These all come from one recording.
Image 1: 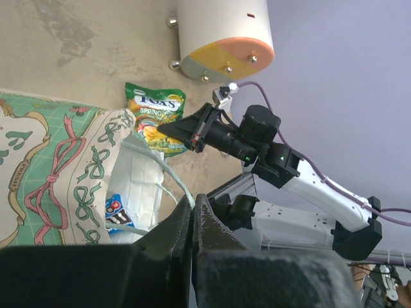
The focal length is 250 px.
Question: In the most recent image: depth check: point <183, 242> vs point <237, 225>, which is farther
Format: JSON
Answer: {"estimate": "point <237, 225>"}

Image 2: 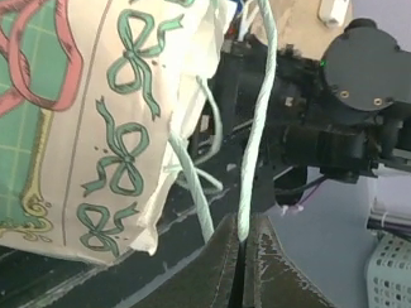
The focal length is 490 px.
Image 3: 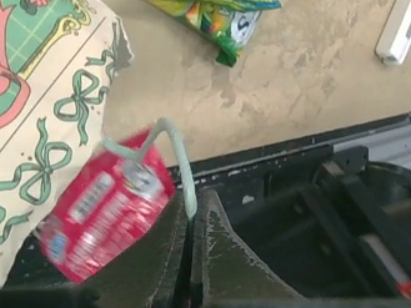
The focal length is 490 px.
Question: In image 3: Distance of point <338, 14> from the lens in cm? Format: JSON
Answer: {"estimate_cm": 60.5}

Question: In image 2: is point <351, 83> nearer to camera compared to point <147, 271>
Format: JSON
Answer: {"estimate": true}

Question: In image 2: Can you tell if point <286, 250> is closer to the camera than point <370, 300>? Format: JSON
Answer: {"estimate": true}

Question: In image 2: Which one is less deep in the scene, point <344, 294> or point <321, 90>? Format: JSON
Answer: {"estimate": "point <321, 90>"}

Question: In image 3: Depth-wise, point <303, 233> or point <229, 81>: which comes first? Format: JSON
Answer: {"estimate": "point <303, 233>"}

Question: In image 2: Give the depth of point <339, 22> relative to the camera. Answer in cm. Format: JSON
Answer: {"estimate_cm": 73.9}

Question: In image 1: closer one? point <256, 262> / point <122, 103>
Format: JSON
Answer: {"estimate": "point <256, 262>"}

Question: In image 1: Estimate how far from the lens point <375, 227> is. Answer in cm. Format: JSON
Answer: {"estimate_cm": 49.6}

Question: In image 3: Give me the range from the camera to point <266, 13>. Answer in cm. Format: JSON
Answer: {"estimate_cm": 53.0}

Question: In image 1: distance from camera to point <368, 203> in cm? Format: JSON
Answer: {"estimate_cm": 52.6}

